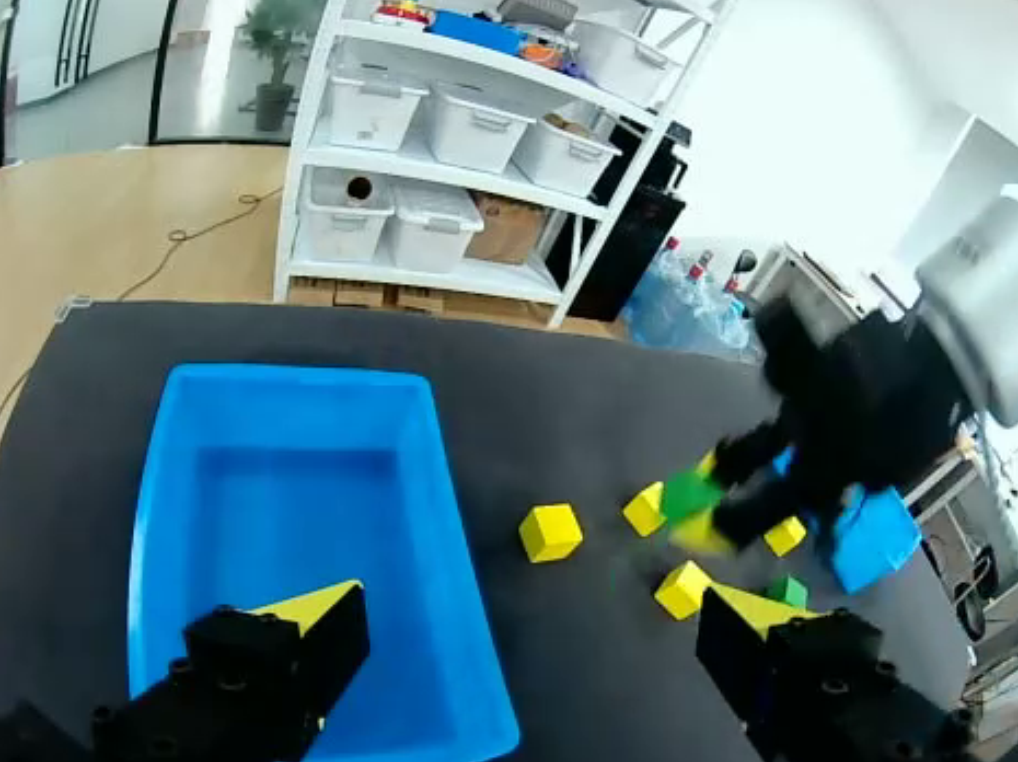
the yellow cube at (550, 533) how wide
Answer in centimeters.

About 3.8 centimeters, judging by the image.

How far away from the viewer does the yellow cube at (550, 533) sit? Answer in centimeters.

Depth: 30.6 centimeters.

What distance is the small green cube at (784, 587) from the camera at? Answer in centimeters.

36.0 centimeters, roughly.

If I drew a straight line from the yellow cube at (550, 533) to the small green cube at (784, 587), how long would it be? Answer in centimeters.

~24.0 centimeters

